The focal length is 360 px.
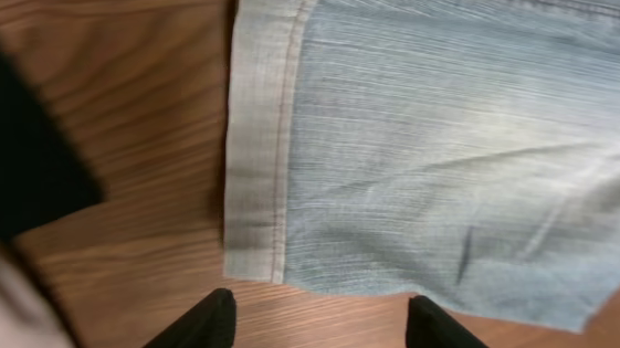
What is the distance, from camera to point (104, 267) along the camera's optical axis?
0.744 feet

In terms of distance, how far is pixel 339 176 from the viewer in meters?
0.23

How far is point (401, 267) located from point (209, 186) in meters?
0.15

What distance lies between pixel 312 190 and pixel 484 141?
119 mm

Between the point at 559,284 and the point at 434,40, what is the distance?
0.24 m

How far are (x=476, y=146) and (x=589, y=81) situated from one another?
85 mm

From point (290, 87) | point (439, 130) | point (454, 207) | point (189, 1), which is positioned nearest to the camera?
point (189, 1)

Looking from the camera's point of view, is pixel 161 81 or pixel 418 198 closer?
pixel 161 81

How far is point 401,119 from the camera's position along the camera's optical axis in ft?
0.72

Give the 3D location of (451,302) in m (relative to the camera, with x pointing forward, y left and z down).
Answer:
(0.284, -0.115, 0.104)

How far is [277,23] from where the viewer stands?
0.19 meters

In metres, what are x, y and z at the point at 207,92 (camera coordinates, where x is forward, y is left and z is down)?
(0.197, 0.055, -0.044)

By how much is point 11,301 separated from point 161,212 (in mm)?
88

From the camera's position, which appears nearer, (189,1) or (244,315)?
(189,1)

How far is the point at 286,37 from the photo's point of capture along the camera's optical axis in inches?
7.57

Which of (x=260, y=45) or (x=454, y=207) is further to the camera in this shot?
(x=454, y=207)

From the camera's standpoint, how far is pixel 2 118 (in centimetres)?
18.3

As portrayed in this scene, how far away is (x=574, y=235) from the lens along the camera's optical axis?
278 millimetres

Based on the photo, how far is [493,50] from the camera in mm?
211

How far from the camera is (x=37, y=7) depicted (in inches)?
6.78

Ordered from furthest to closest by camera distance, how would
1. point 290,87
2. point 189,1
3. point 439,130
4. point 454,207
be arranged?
point 454,207
point 439,130
point 290,87
point 189,1

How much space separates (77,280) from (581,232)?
369 millimetres

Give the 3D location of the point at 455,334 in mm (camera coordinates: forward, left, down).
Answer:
(68, -28, 31)
